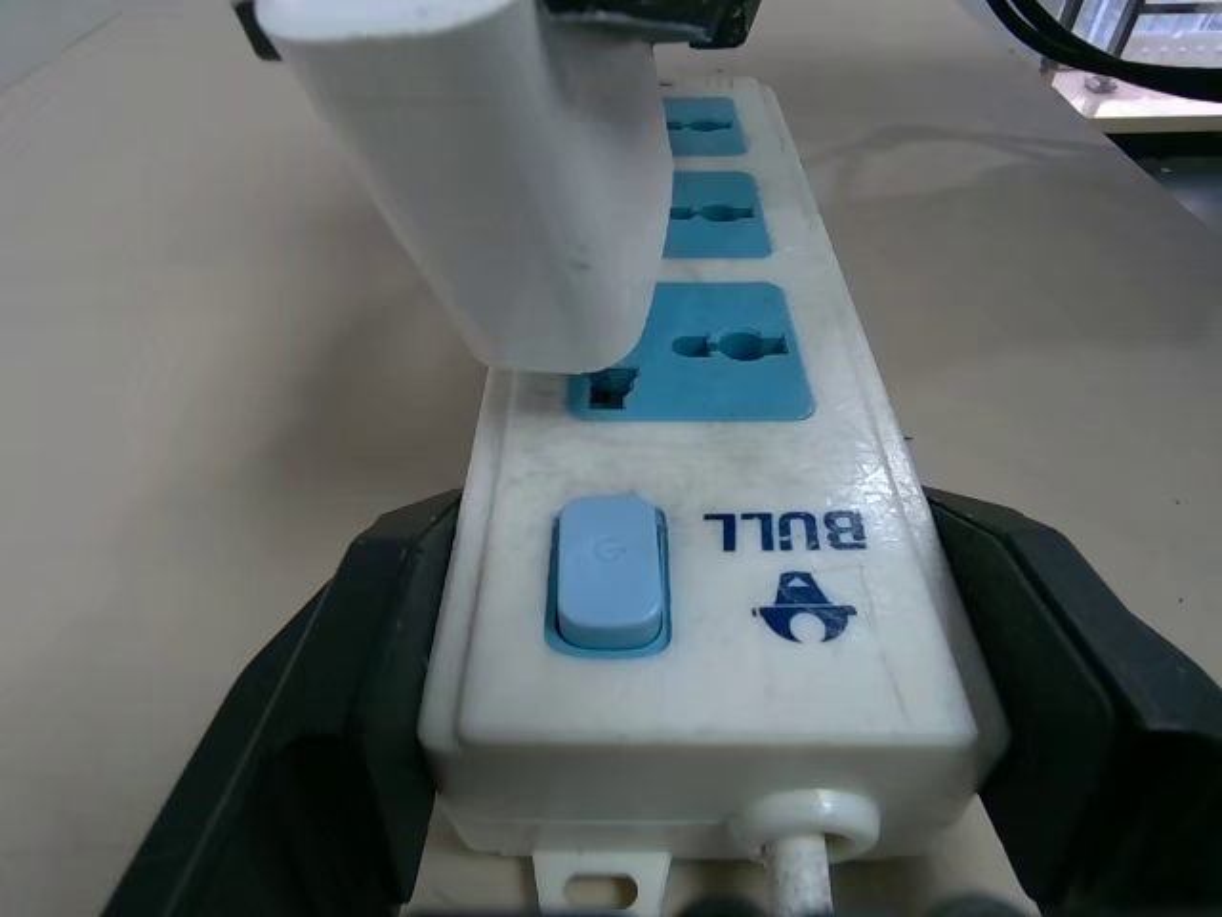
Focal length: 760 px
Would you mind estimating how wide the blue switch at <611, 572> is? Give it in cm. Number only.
1.2

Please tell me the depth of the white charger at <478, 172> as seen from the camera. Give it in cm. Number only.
6.2

